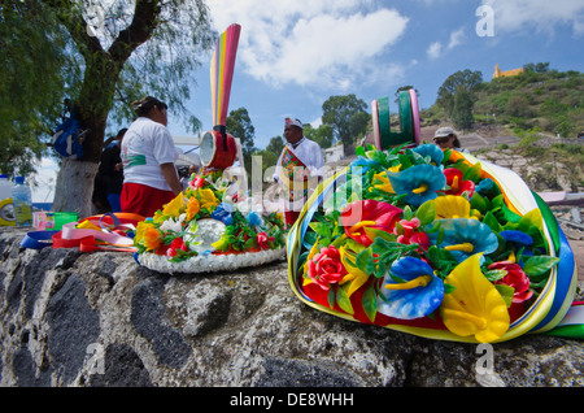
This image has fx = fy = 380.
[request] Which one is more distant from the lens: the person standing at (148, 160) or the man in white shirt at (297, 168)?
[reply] man in white shirt
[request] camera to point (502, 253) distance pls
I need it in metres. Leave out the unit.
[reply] 1.15
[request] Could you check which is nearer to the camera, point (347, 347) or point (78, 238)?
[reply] point (347, 347)
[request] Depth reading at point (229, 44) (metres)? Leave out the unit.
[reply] 2.26
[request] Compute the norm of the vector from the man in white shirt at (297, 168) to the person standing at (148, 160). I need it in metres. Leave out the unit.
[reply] 1.82
